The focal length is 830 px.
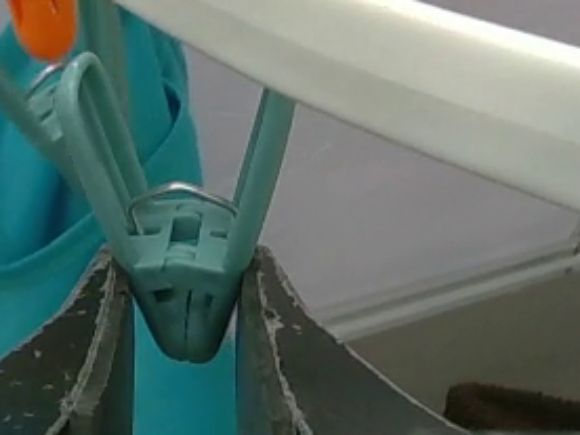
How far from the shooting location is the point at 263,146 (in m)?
0.111

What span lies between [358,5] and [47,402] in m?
0.050

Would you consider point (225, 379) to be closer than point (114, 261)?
No

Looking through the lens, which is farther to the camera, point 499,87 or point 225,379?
point 225,379

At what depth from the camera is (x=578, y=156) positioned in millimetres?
78

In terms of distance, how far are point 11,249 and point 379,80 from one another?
255mm

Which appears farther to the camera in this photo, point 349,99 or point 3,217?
point 3,217

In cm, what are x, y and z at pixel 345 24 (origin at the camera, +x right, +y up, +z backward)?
(0.6, 2.0, -8.3)

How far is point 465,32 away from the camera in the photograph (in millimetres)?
79

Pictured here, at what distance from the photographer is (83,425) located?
7.4 centimetres

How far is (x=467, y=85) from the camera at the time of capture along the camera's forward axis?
79 millimetres

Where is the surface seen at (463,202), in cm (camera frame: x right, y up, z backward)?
(14.3, 1.3, -70.2)

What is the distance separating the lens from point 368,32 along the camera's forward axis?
0.082 metres

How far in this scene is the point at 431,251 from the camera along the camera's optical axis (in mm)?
725

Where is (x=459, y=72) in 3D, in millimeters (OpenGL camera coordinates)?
(16, 14, -79)

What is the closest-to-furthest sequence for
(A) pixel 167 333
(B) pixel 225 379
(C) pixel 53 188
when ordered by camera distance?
1. (A) pixel 167 333
2. (C) pixel 53 188
3. (B) pixel 225 379

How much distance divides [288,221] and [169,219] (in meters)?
0.502

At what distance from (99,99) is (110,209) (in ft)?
0.052

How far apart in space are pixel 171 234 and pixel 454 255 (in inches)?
25.15

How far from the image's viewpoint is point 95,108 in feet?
0.377

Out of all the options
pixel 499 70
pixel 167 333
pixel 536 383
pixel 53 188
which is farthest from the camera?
pixel 536 383

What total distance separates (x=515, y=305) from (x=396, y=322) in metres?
0.103

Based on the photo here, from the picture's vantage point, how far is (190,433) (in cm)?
36.6
